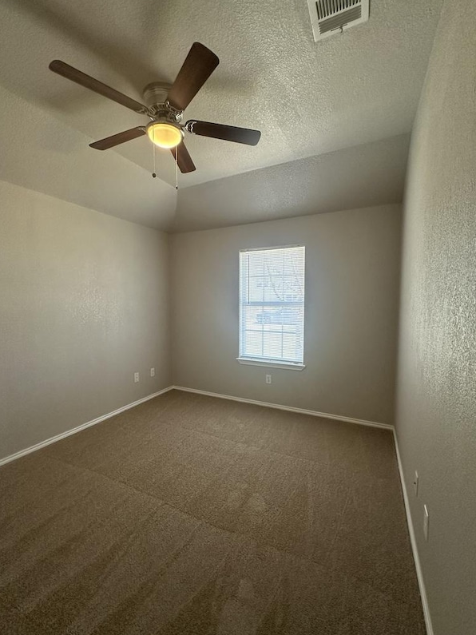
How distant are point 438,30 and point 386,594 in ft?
8.95

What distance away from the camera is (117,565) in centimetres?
147

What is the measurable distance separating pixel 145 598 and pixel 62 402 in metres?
2.19

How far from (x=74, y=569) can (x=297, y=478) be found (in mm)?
1597

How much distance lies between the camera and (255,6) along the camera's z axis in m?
1.23

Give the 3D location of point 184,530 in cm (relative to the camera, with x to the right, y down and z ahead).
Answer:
(-34, 136, 171)

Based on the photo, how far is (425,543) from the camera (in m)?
1.32

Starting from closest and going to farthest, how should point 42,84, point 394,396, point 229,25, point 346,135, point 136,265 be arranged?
1. point 229,25
2. point 42,84
3. point 346,135
4. point 394,396
5. point 136,265

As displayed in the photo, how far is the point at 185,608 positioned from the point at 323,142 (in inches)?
126

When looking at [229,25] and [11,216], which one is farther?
[11,216]

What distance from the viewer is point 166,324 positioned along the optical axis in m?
4.31

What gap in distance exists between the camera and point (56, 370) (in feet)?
9.29

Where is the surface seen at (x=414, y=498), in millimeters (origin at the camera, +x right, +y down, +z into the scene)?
(1061, 1096, 1653)

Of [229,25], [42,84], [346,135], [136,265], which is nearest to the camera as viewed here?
[229,25]

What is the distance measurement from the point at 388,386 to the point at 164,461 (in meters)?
2.52

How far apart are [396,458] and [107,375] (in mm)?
3287

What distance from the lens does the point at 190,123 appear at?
62.6 inches

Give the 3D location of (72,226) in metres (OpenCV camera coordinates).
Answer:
(-1.85, -1.01, 2.95)

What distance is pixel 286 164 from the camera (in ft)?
8.79

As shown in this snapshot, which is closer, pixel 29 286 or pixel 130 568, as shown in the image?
pixel 130 568

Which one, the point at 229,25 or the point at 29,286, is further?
the point at 29,286

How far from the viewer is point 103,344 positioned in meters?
3.33

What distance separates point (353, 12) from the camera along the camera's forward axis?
1.25 metres
